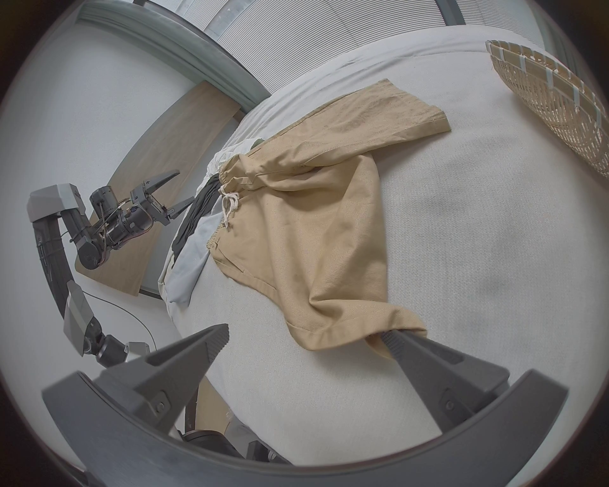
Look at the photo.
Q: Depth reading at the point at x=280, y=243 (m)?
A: Approximately 0.175 m.
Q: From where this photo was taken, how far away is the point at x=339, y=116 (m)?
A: Approximately 0.262 m.
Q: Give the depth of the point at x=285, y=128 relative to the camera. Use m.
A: Approximately 0.374 m.
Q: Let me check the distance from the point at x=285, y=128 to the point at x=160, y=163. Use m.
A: Approximately 0.838 m.
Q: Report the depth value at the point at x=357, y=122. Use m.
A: Approximately 0.215 m.
